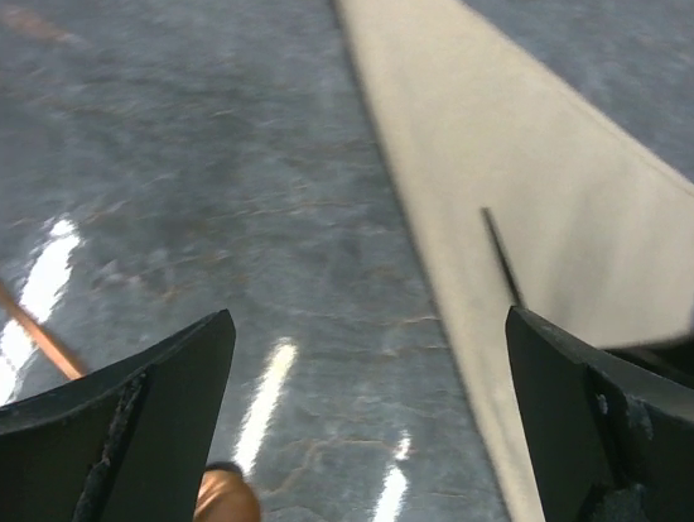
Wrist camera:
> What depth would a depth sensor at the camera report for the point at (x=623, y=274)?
The camera is 42.5 cm from the point at (x=623, y=274).
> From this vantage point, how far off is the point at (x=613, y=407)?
The camera is 8.1 cm from the point at (x=613, y=407).
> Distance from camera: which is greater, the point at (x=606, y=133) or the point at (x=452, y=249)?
My answer is the point at (x=606, y=133).
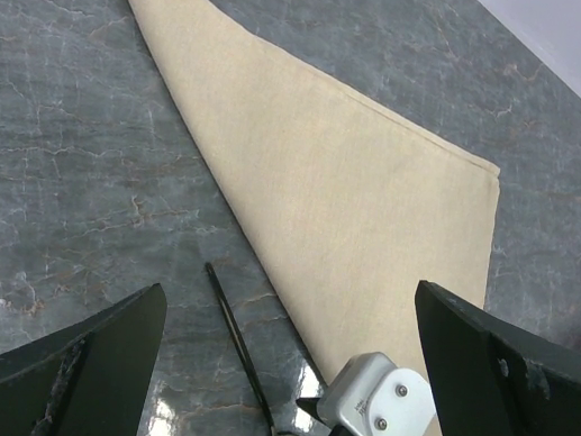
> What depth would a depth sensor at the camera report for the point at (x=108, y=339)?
The camera is 10.2 cm from the point at (x=108, y=339).
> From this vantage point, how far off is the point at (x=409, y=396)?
The camera is 20.7 cm from the point at (x=409, y=396).
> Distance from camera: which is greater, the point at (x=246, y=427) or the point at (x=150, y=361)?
My answer is the point at (x=246, y=427).
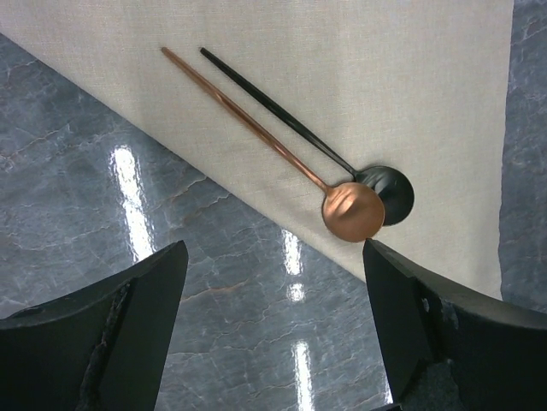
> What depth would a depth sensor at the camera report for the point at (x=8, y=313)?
The camera is 24.0 cm from the point at (x=8, y=313).
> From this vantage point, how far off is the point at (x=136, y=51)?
The camera is 22.2 cm from the point at (x=136, y=51).
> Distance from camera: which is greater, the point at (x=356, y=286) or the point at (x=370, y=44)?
My answer is the point at (x=356, y=286).
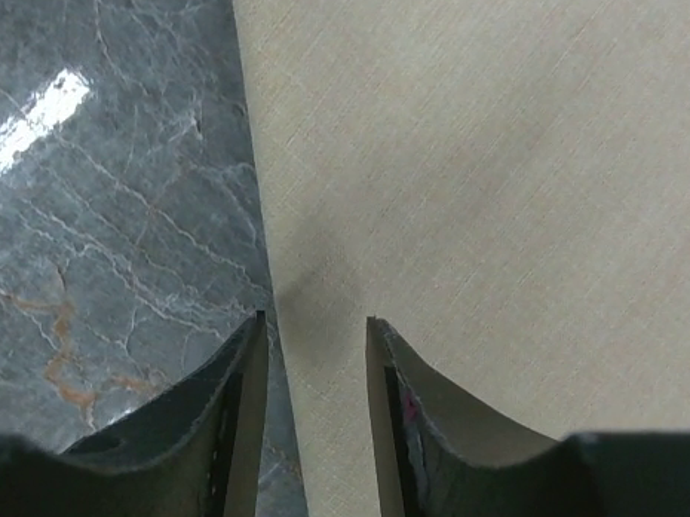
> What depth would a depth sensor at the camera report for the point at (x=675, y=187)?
The camera is 19.0 cm from the point at (x=675, y=187).
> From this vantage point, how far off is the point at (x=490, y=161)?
The camera is 17.5 cm from the point at (x=490, y=161).
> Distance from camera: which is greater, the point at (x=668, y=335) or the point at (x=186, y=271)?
My answer is the point at (x=668, y=335).
